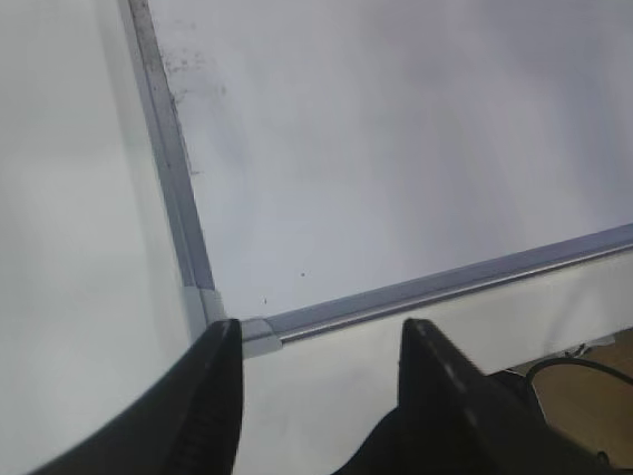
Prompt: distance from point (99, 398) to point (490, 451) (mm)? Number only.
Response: 278

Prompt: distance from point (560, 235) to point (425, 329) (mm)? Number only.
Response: 300

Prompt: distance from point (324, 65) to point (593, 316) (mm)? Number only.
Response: 245

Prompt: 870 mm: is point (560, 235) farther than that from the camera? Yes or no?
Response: No

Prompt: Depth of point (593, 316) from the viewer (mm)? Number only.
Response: 372

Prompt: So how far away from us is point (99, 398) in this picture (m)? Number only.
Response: 0.305

